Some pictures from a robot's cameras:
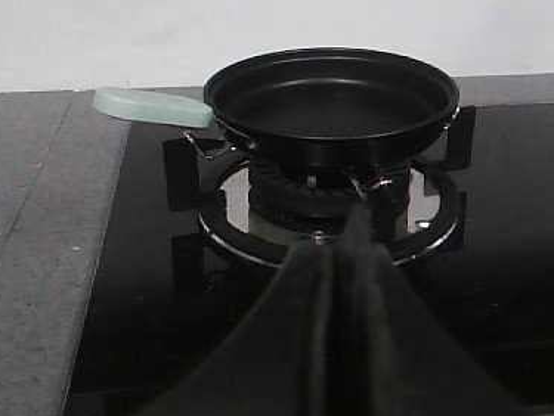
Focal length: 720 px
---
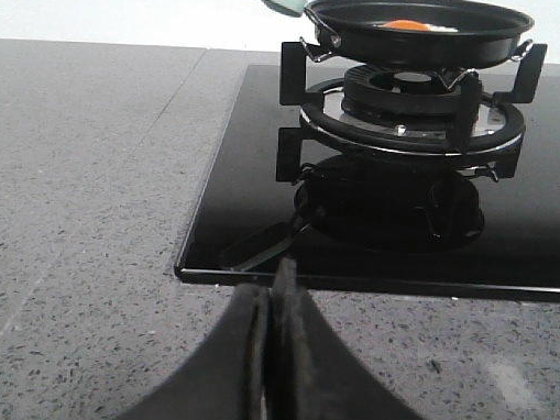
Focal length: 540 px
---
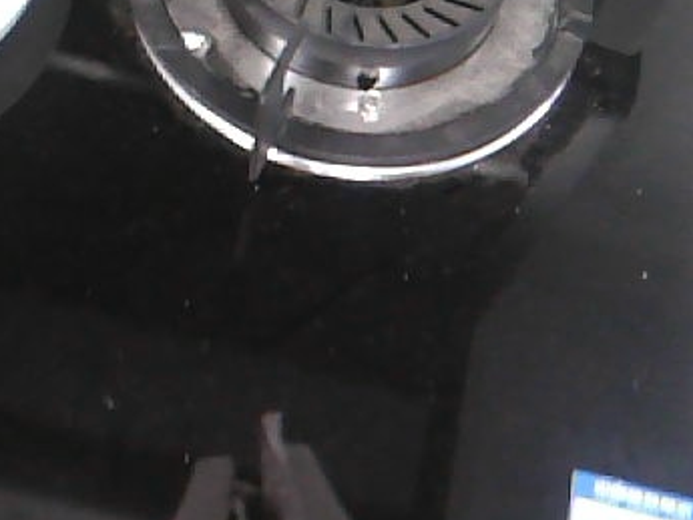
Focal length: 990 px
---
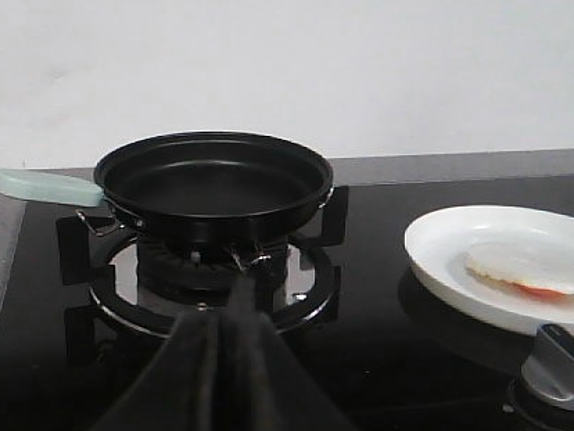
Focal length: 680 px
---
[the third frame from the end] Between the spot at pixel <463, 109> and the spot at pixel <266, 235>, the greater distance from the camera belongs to the spot at pixel <463, 109>.
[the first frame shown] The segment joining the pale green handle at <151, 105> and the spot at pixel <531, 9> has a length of 50.4 cm.
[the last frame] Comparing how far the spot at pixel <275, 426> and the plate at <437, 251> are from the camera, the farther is the plate at <437, 251>.
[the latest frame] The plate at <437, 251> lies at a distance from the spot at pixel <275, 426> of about 48.3 cm.
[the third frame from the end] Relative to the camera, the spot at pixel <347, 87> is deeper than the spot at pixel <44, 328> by 21.6 cm.
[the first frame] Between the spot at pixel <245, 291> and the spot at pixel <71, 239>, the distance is 13.0 cm.
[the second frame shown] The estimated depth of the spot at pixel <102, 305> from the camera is 22.8 cm.
